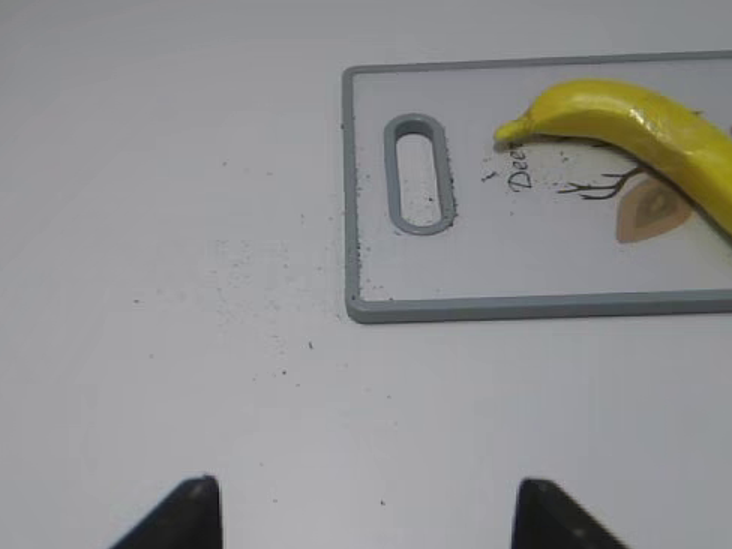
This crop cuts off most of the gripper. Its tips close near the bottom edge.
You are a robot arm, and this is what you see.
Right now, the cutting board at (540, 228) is 351 millimetres from the gripper tips.
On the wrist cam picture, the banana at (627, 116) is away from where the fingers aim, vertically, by 41 millimetres up.
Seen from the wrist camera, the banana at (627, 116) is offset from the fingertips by 162 millimetres to the right.
